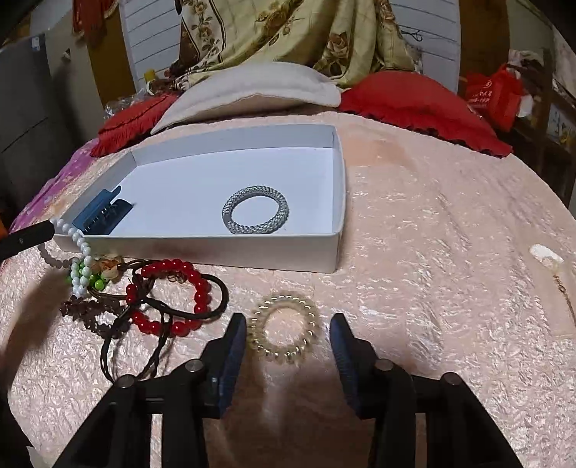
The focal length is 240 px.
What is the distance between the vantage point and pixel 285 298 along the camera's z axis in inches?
5.55

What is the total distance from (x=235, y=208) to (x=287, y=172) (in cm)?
7.6

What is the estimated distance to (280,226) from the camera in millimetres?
187

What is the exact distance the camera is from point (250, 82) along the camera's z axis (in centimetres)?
41.5

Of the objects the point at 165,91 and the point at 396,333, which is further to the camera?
the point at 165,91

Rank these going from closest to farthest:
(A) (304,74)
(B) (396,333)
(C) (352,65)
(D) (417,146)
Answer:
(B) (396,333) → (D) (417,146) → (A) (304,74) → (C) (352,65)

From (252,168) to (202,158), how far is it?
0.096m

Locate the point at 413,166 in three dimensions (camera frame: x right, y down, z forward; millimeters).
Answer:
(153, -87, 255)

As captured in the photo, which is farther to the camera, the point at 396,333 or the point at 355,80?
the point at 355,80

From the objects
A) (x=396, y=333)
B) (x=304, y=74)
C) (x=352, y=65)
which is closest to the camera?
(x=396, y=333)

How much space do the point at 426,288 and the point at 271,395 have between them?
115mm

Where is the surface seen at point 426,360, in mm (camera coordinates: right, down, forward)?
(77, 67, 100)

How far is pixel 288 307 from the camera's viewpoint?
0.136m

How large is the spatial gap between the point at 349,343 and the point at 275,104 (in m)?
0.463

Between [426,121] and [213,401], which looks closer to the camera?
[213,401]

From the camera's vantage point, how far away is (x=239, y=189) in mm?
235

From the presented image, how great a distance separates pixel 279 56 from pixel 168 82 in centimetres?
55.6

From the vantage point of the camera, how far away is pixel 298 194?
22.1 centimetres

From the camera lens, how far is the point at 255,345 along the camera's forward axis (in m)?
0.119

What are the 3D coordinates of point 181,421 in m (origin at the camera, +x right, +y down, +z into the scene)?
(-0.029, 0.050, 0.045)

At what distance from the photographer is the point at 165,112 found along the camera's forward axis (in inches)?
18.60

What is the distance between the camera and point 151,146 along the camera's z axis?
32.8 centimetres

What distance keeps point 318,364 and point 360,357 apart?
3.9cm
